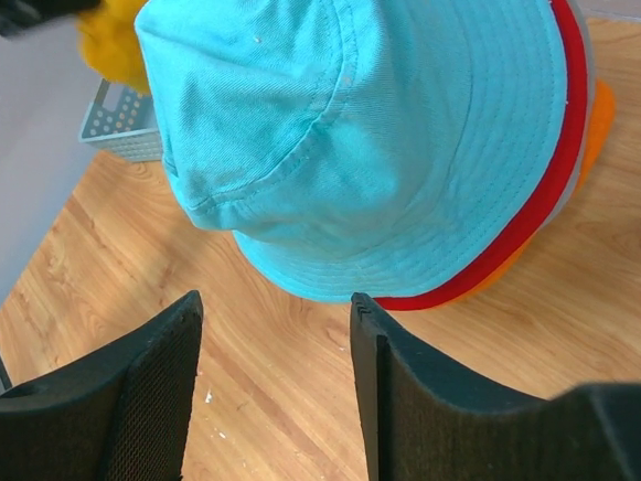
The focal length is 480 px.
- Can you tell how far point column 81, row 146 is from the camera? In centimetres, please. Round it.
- 78cm.
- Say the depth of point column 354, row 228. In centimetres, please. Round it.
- 22cm.
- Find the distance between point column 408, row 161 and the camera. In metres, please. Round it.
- 0.20m.
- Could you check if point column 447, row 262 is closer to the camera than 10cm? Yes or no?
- No.
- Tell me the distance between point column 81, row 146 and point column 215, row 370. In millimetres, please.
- 509mm.
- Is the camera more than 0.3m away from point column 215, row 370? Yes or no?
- Yes.
